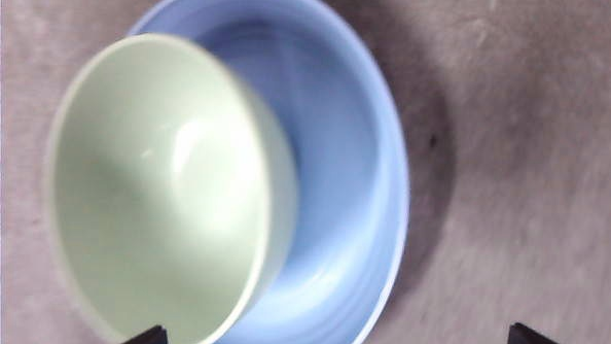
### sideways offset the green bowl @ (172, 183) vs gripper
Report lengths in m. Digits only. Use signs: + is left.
+0.094

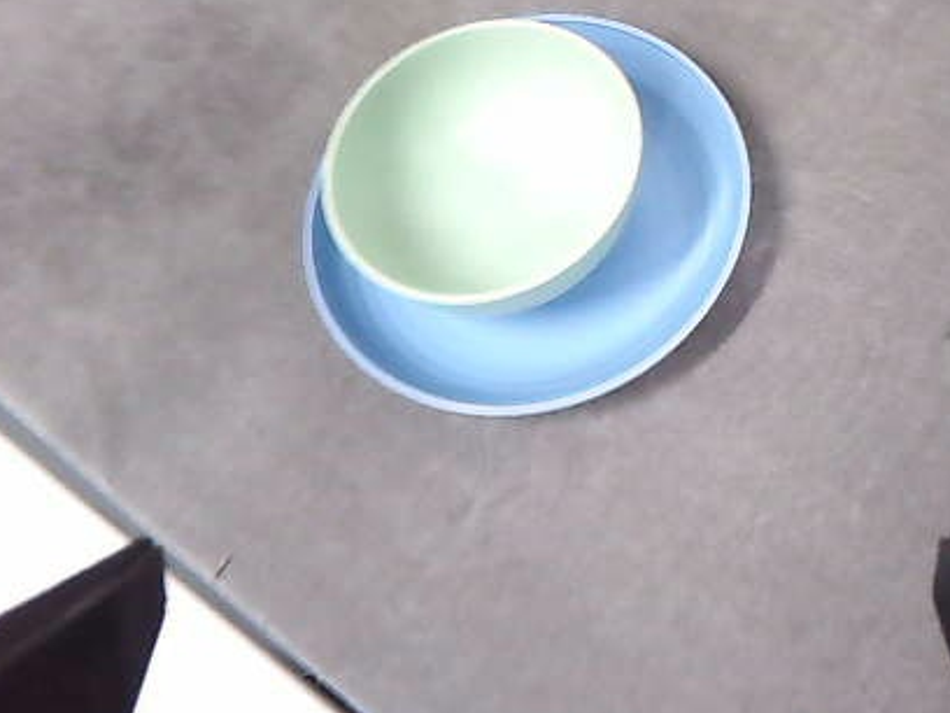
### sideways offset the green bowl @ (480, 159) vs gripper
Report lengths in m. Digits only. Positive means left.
+0.032

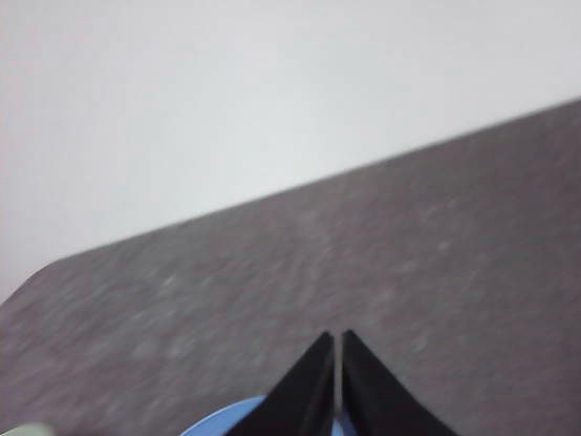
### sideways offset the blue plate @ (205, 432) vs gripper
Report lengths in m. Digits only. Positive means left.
+0.108

